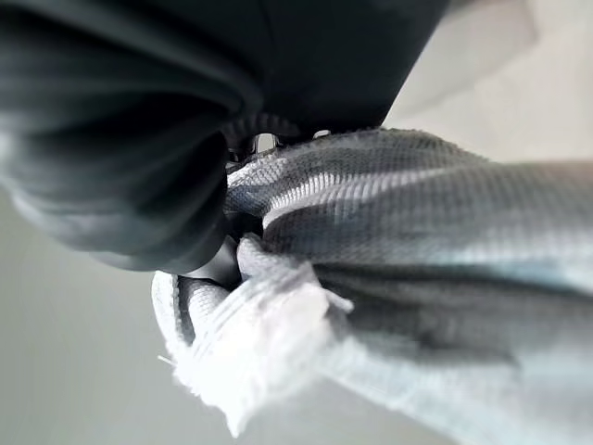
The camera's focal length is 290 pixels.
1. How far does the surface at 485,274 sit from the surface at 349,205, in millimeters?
distance from the surface at 349,205 to the surface at 485,274 is roughly 39 mm
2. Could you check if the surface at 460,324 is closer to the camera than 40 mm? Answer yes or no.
No
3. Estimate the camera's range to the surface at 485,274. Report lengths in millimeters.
The surface at 485,274 is at a depth of 75 mm.
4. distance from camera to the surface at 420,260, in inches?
The estimated depth of the surface at 420,260 from the camera is 3.0 in.
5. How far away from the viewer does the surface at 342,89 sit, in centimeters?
The distance from the camera to the surface at 342,89 is 6.5 cm.
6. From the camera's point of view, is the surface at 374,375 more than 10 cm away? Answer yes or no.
No
